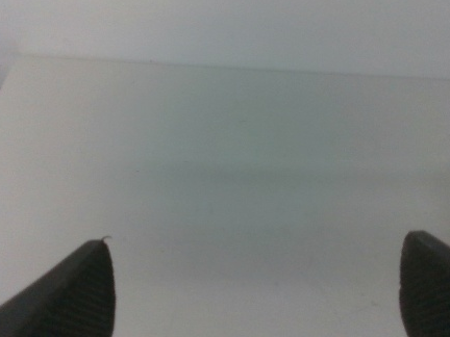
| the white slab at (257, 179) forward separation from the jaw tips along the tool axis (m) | 0.346 |
